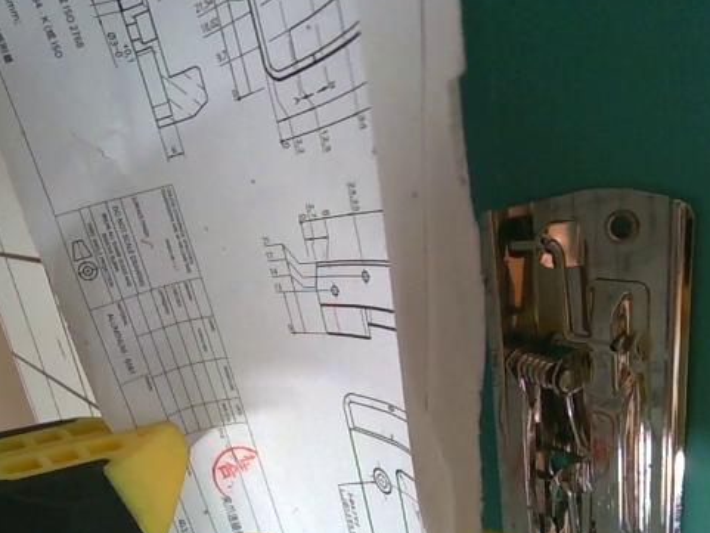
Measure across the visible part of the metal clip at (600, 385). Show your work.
Actual size ~ 3.6 cm
Edges: (494, 382), (684, 389)
Size in pixels = sqrt((684 - 494)**2 + (389 - 382)**2) = 190 px
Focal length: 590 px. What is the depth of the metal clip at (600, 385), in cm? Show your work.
Distance = focal length * actual size / size in pixels = 590 * 3.6 / 190 = 11.2 cm
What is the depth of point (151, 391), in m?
0.20
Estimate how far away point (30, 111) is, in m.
0.16
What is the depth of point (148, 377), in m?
0.20
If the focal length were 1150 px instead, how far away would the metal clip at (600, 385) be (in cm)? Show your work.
Distance = focal length * actual size / size in pixels = 1150 * 3.6 / 190 = 21.8 cm
